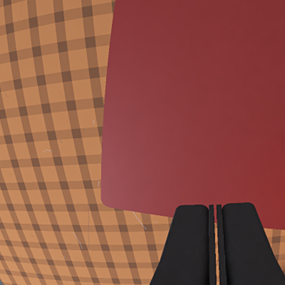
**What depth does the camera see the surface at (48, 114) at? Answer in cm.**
approx. 27.4 centimetres

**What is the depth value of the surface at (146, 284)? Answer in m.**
approx. 0.330 metres

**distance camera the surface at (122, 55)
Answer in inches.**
approx. 9.6 inches

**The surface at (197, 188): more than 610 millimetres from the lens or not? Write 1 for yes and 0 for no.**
0

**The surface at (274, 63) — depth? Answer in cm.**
approx. 22.3 centimetres

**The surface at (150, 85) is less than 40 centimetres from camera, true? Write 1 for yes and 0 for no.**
1

